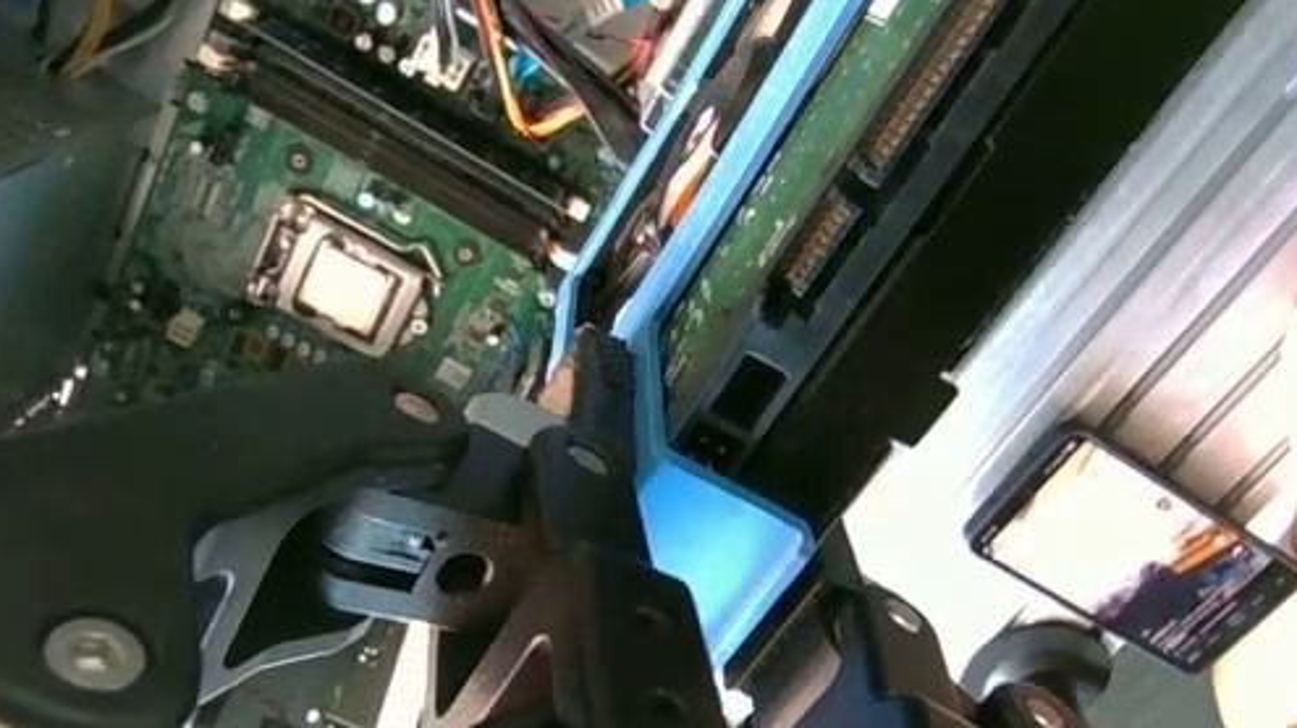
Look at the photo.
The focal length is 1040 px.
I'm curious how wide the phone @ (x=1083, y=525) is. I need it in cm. I'd estimate 7.7 cm.
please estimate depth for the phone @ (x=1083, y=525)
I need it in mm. Estimated at 493 mm.
